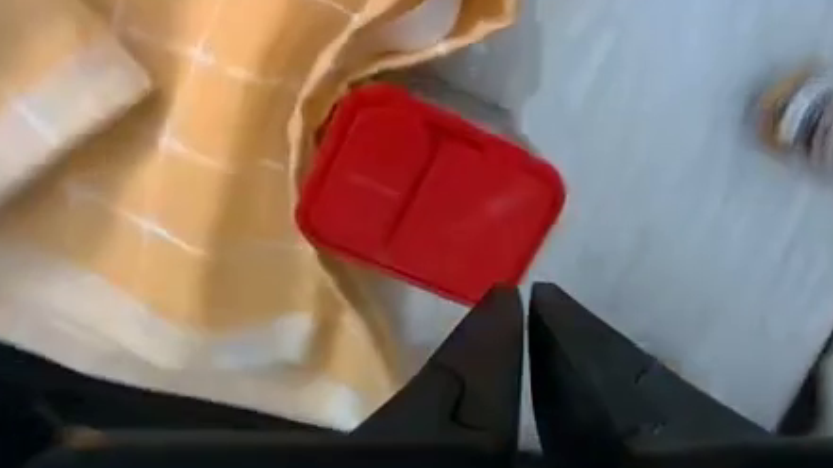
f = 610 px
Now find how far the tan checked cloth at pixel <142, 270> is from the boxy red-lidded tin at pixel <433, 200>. Around 12.4 centimeters.
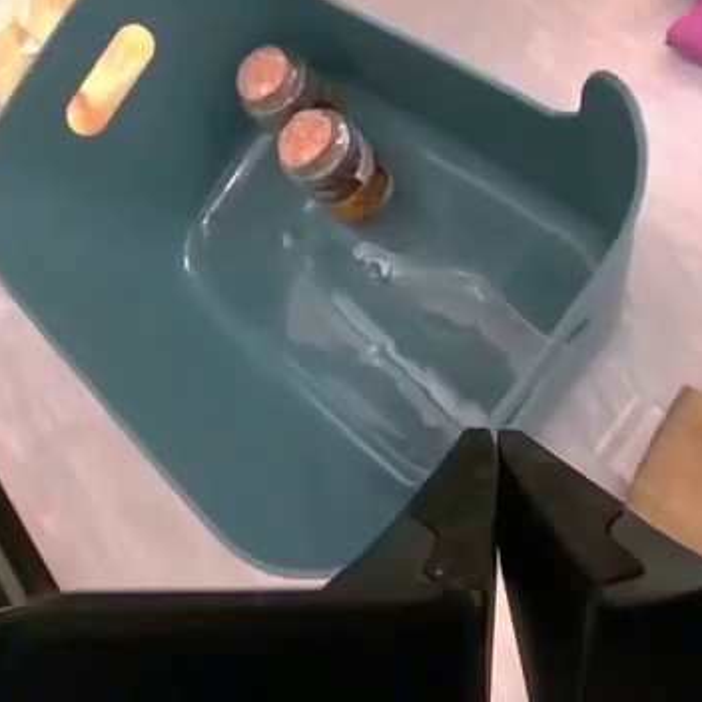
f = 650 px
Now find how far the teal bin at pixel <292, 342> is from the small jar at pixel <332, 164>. Around 9.8 centimeters.
